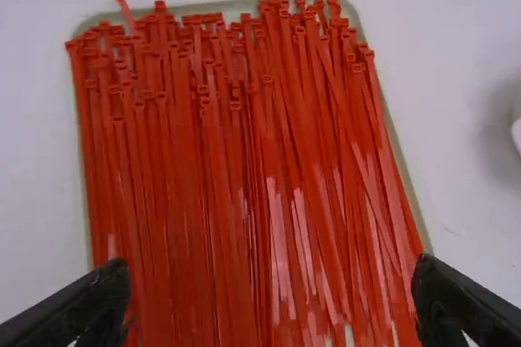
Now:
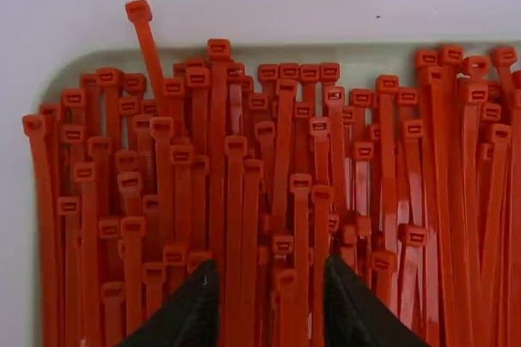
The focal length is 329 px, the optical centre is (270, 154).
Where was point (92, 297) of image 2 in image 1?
[108, 120]
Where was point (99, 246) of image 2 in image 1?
[109, 97]
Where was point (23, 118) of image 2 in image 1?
[65, 43]
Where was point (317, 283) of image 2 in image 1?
[222, 105]
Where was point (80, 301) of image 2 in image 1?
[101, 126]
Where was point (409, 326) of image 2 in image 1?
[271, 120]
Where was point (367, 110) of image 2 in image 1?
[239, 32]
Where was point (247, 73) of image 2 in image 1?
[176, 19]
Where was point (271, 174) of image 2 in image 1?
[193, 62]
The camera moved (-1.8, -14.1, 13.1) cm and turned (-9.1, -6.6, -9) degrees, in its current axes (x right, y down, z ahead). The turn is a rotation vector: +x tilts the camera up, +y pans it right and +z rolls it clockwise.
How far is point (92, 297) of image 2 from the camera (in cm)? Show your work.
Same point in image 1: (108, 120)
Lens distortion: small
Without the rotation = (108, 120) rotated by (9.1, 6.6, 9) degrees = (159, 47)
Disparity in y = 47 - 297 = -250 px
Pixels from centre = 47 - 154 = -107 px
Depth = (focal length * move down - pixels from centre * move ahead) / disparity = (329 * (-14.1) - (-107) * 13.1) / (-250) = (-4638.9 - (-1401.7)) / (-250) = -3237.2 / (-250) = 12.9 cm
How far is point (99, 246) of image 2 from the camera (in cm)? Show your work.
Same point in image 1: (109, 97)
Lens distortion: small
Without the rotation = (109, 97) rotated by (9.1, 6.6, 9) degrees = (162, 23)
Disparity in y = 23 - 246 = -223 px
Pixels from centre = 23 - 154 = -131 px
Depth = (focal length * move down - pixels from centre * move ahead) / disparity = (329 * (-14.1) - (-131) * 13.1) / (-223) = (-4638.9 - (-1716.1)) / (-223) = -2922.8 / (-223) = 13.1 cm
